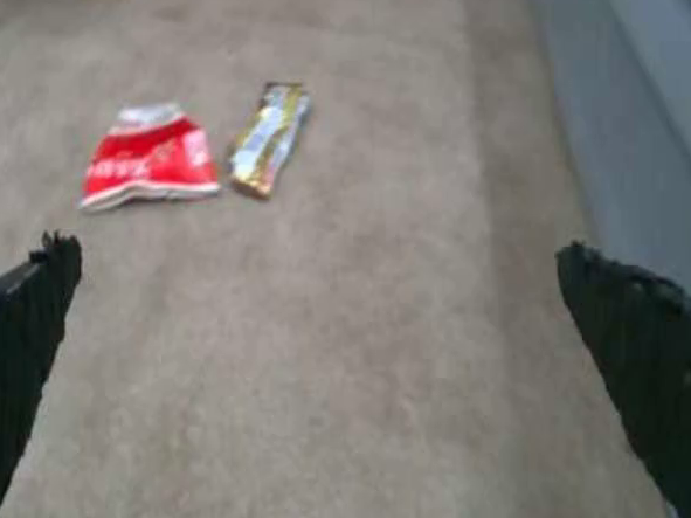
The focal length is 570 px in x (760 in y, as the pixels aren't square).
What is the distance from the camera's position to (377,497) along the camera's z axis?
0.485m

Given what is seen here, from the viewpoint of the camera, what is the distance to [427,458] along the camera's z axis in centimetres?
51.5

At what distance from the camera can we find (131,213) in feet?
2.178

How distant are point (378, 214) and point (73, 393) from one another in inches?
15.40

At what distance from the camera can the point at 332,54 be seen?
0.991 meters

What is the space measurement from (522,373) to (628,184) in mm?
183

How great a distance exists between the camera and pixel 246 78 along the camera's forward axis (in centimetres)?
90.5

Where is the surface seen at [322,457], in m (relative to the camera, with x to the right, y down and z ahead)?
(-0.022, 0.130, 0.500)

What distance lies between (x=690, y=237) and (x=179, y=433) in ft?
1.426

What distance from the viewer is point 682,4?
0.526 meters

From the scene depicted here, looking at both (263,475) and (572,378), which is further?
(572,378)

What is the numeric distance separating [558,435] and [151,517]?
14.46 inches

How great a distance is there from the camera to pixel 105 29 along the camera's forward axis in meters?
0.964

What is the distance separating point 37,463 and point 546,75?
2.977 feet

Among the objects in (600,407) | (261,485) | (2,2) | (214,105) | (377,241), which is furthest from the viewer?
(2,2)

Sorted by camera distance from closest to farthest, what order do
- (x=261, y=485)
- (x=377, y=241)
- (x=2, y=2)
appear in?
(x=261, y=485)
(x=377, y=241)
(x=2, y=2)

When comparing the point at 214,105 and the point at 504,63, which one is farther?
the point at 504,63

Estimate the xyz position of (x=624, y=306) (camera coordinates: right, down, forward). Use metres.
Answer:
(0.049, 0.006, 0.109)

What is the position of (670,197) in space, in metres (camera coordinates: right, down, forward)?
(0.273, -0.039, 0.523)

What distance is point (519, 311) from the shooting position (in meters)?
0.650

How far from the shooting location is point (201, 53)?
37.27 inches

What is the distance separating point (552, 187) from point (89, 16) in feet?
2.642
